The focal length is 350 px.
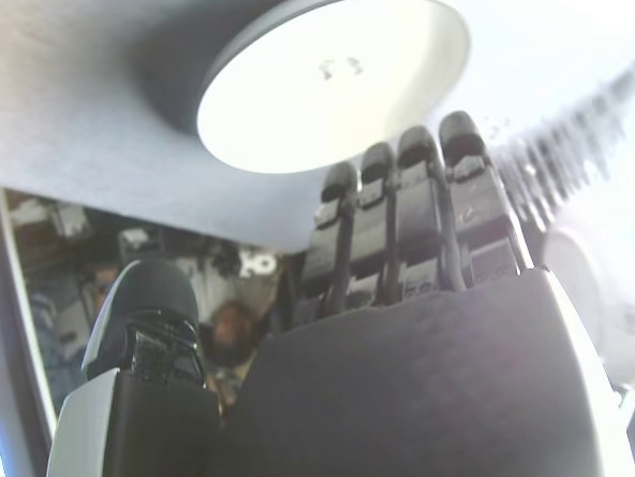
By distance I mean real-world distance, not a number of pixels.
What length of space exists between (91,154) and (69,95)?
0.06 metres

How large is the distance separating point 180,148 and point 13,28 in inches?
5.28

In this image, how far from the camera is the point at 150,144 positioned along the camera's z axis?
10.63 inches

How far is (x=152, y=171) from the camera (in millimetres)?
306

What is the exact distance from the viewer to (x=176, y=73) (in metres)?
0.21

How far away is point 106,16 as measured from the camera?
165 mm

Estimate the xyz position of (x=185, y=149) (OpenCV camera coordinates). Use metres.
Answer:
(-0.104, -0.070, 0.290)

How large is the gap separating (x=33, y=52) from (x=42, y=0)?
0.03 m

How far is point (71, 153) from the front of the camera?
0.25 m

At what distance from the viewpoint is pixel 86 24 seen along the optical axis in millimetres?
165

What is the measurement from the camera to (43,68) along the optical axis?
7.06 inches

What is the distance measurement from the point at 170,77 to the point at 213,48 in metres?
0.03

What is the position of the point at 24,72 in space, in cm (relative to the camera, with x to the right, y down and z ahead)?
(-14.1, -7.9, 17.8)

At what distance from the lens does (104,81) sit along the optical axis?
0.20 m

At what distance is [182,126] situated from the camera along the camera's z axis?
262 mm

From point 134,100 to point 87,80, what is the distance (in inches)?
1.13

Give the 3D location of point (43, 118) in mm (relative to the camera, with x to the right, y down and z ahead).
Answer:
(-155, -68, 211)
